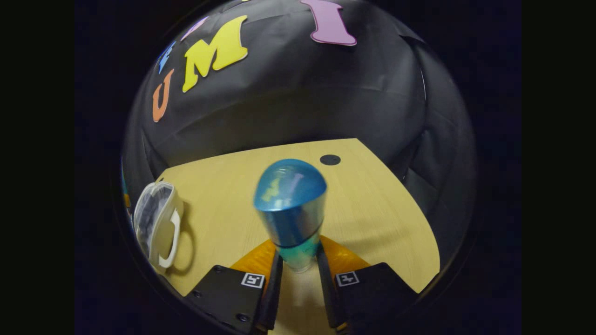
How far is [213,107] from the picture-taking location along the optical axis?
1.627 feet

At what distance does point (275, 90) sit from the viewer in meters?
0.458

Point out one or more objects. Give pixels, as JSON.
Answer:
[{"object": "blue-capped bottle", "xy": [291, 209]}, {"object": "suitcase", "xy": [158, 223]}]

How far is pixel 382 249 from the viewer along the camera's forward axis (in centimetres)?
18.5

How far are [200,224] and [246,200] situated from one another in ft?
0.405

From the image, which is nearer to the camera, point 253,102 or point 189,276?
point 189,276

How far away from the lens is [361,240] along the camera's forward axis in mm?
207

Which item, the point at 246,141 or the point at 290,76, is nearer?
the point at 290,76

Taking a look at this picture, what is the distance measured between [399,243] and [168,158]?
0.943 metres

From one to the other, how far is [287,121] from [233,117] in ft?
0.736

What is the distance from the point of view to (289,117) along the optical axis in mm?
538

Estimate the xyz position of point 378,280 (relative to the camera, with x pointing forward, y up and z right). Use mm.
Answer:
(62, -67, 49)

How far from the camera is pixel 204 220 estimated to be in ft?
0.923

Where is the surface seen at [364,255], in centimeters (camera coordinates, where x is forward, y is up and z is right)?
(18.4, -12.2, 10.1)

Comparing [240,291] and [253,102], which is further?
[253,102]

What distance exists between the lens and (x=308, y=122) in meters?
0.550

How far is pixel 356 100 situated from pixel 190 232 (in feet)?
2.296

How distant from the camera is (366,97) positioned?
46.7 cm
